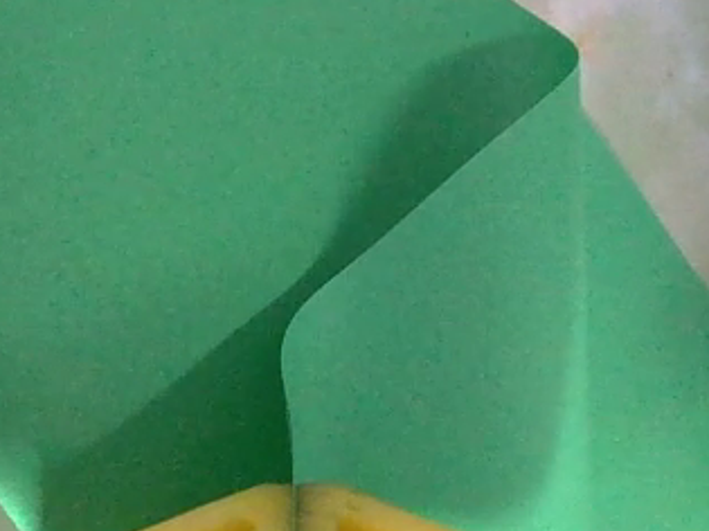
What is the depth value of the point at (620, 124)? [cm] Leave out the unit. 14.2
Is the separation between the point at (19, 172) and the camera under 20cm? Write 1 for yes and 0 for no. 1
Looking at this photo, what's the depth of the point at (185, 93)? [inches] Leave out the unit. 4.1
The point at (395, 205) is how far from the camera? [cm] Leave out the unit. 11.7
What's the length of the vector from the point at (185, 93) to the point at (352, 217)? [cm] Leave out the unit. 2.6
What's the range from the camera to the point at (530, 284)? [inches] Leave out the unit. 4.9
